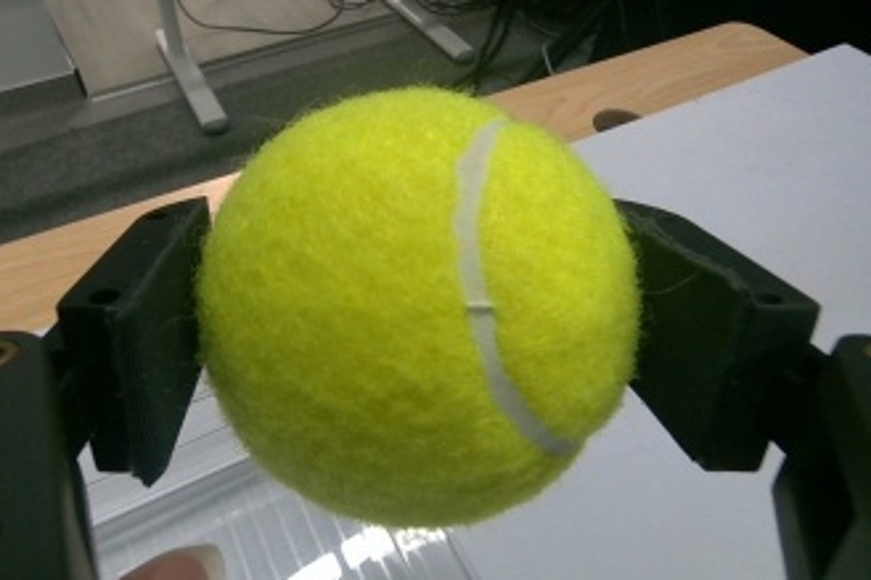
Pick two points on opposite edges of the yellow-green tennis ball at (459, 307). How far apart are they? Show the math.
Real size ≈ 6.8 cm
Edges: (199, 307), (636, 307)
Apparent size = 636 - 199 = 437 px
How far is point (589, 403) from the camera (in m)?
0.082
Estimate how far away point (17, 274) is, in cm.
36.6
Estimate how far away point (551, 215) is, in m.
0.080
